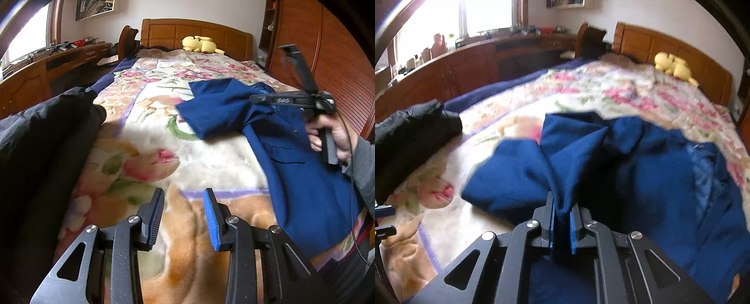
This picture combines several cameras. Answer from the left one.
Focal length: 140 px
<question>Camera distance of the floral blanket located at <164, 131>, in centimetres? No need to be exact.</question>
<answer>26 centimetres.</answer>
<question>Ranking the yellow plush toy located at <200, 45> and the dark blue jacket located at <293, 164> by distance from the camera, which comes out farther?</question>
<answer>The yellow plush toy.</answer>
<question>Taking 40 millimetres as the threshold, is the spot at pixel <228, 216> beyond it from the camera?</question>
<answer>Yes.</answer>
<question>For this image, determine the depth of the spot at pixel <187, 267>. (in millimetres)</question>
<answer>91 millimetres.</answer>
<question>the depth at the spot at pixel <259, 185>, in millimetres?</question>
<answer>188 millimetres.</answer>
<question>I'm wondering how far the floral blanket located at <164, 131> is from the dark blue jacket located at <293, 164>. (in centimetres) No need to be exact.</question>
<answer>25 centimetres.</answer>
